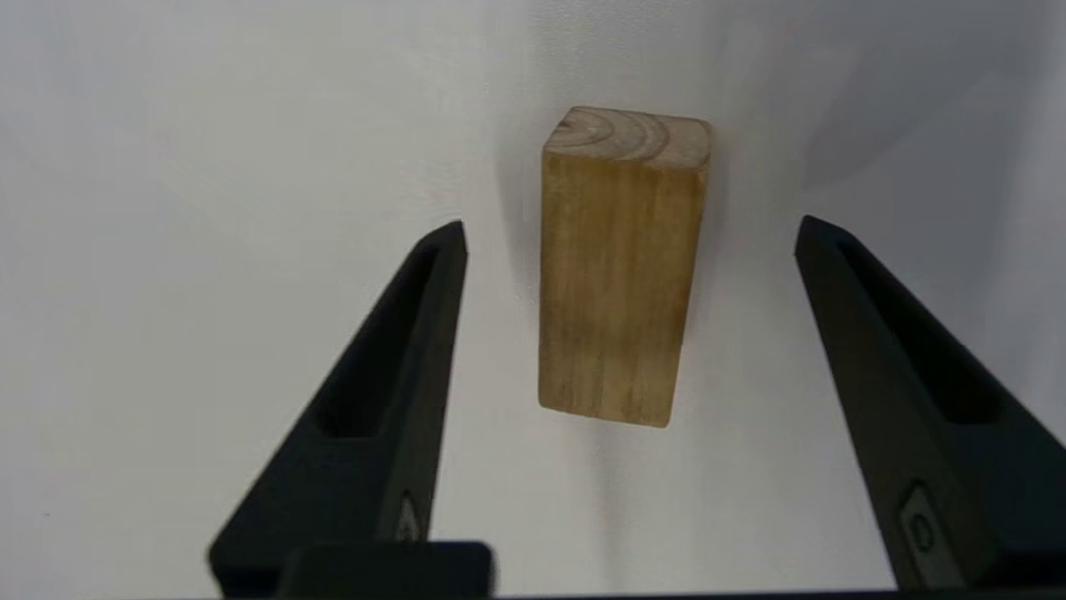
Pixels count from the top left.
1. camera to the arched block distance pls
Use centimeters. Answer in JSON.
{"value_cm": 11.0}
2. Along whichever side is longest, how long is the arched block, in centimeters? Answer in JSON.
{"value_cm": 6.2}
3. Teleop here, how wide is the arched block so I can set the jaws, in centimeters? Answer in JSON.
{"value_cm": 2.7}
